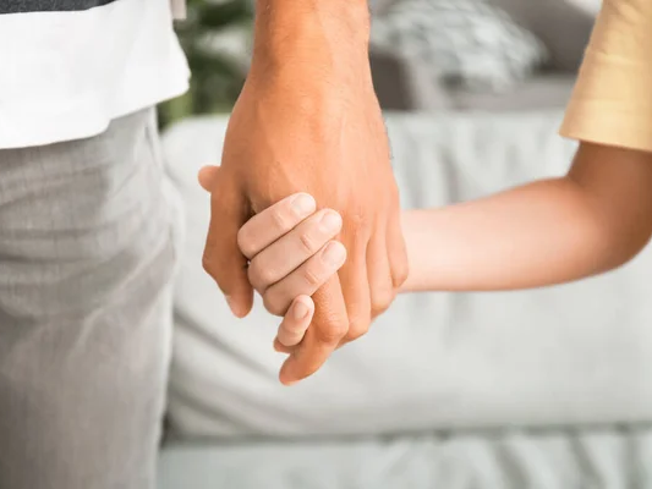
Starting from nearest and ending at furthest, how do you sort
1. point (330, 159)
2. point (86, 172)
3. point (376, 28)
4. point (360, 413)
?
point (330, 159) → point (86, 172) → point (360, 413) → point (376, 28)

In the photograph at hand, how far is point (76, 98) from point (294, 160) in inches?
7.9

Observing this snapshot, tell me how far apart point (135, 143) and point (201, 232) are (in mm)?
538

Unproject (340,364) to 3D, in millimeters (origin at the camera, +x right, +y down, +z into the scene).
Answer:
(22, 178, 1239)

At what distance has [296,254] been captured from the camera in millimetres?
595

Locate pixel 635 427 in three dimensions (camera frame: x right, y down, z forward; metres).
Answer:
(0.48, 0.28, 1.28)

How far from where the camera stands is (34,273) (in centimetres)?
72

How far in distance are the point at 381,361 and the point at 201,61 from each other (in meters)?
1.45

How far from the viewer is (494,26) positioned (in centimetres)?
294

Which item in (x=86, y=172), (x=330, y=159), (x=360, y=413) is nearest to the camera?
(x=330, y=159)

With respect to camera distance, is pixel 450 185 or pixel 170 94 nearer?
pixel 170 94

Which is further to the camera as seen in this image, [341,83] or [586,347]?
[586,347]

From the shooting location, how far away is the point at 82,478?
0.81 meters

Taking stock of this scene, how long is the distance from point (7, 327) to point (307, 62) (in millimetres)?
362

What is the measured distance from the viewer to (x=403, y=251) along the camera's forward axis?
66cm

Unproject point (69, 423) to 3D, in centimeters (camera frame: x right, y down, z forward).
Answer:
(-24, 17, 78)

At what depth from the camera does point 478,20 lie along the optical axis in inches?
116

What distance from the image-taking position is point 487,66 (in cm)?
281

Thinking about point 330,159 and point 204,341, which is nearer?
point 330,159

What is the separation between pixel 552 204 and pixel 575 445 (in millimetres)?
640

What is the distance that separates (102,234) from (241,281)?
150 mm

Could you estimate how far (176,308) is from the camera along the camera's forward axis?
1.26 m

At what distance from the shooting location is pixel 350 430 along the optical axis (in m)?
1.27
